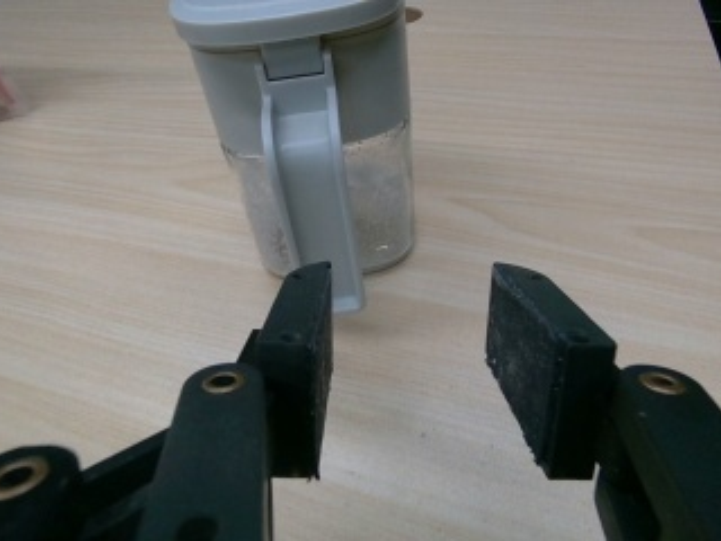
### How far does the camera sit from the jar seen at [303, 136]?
15 centimeters

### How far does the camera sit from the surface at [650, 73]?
32 centimeters

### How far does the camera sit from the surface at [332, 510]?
15 centimeters

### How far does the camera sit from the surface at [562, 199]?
24 centimeters

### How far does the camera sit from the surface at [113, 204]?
28 centimeters

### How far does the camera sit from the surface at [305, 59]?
14 centimeters

